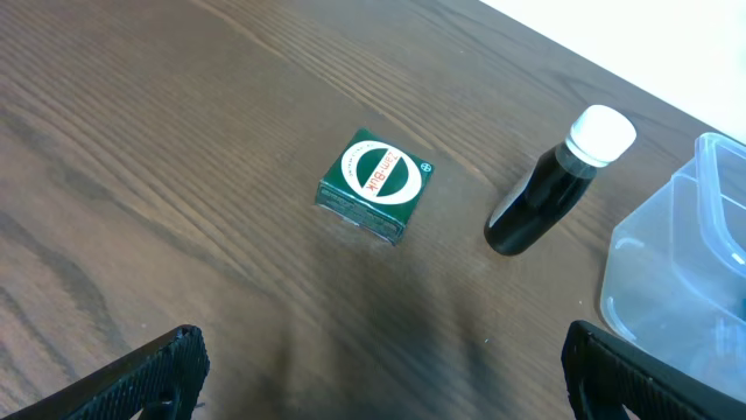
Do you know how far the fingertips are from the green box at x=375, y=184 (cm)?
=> approx. 16.2 cm
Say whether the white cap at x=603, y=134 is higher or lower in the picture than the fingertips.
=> higher
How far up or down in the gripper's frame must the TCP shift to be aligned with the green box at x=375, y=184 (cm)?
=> down by 2.2 cm
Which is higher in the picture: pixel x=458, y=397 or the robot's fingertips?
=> the robot's fingertips
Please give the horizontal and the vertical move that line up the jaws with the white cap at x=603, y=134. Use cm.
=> right by 12.2 cm and up by 2.0 cm
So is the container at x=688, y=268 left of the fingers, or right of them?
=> right
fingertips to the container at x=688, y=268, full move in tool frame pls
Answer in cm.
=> right by 17.4 cm, down by 4.8 cm and forward by 10.2 cm
